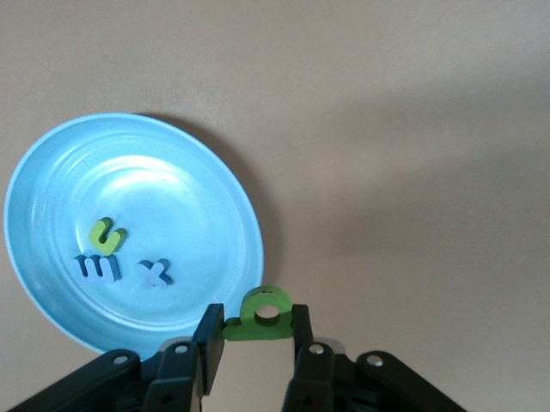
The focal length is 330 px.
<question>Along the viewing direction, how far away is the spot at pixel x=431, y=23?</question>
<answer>212 millimetres.</answer>
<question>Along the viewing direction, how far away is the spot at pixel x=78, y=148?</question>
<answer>243 millimetres.</answer>
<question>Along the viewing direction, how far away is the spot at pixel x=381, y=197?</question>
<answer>245 millimetres.</answer>
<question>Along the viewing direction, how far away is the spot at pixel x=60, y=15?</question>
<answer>232 millimetres.</answer>
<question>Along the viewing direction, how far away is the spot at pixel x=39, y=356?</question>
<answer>317 millimetres.</answer>
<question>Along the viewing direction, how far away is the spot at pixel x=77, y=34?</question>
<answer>234 millimetres.</answer>
